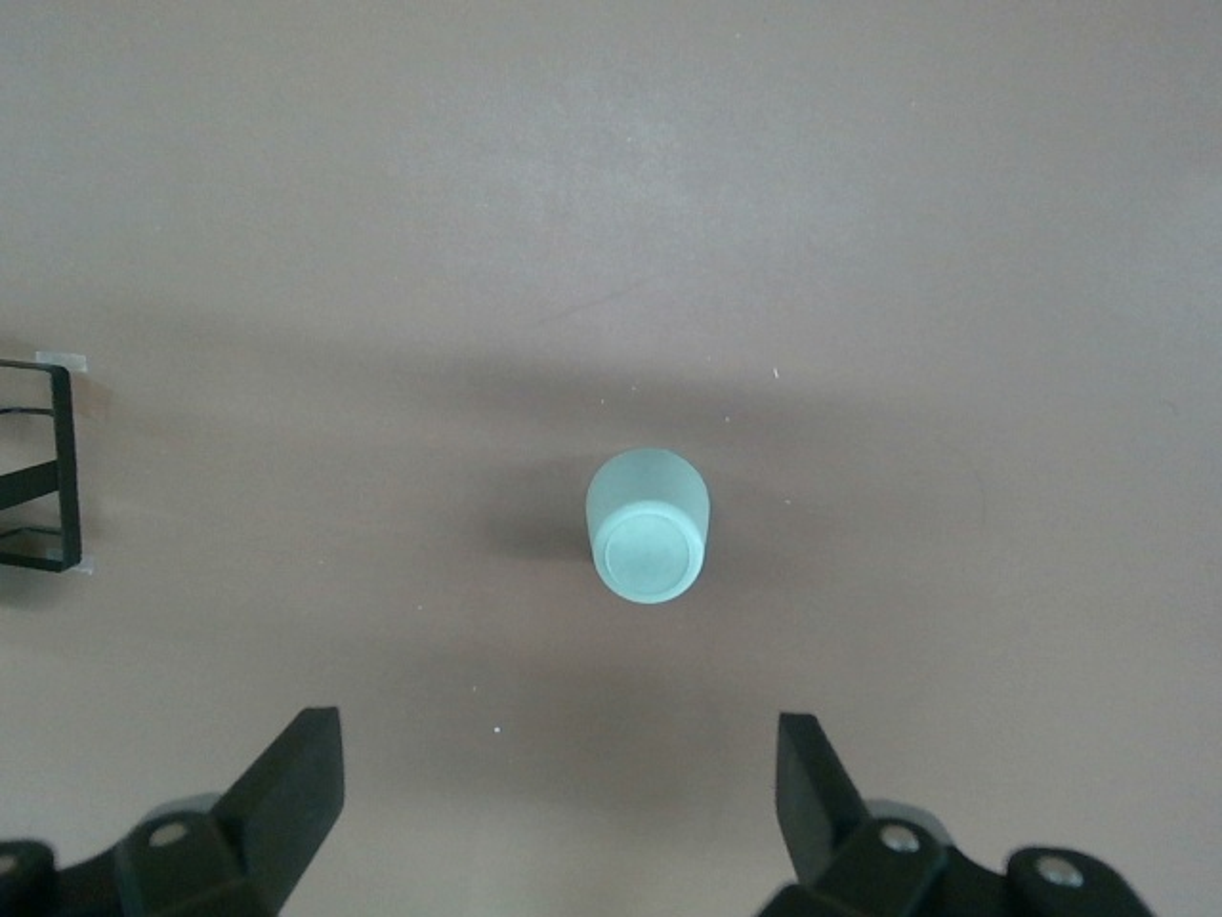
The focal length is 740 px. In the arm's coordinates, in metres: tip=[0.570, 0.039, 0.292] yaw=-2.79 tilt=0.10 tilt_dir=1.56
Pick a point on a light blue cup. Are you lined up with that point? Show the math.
Light blue cup: pixel (646, 501)
Spot straight below the gripper: (610, 457)
Error right in the picture ≈ 0.020 m
Error up in the picture ≈ -0.009 m
Picture right, in the arm's axes = (cos(yaw), sin(yaw)) = (cos(-2.79), sin(-2.79)) = (-0.939, -0.344)
Picture up, in the arm's axes = (-sin(yaw), cos(yaw)) = (0.344, -0.939)
Move = error right · picture right + error up · picture up = 0.020 · (-0.939, -0.344) + (-0.009) · (0.344, -0.939) = (-0.022, 0.002) m
Target = tip + move = (0.570, 0.039) + (-0.022, 0.002) = (0.548, 0.041) m
Distance to move = √((-0.022)² + 0.002²) = 0.022 m
Lined up (within 0.02 m)? 0.022 ≥ 0.02, so no
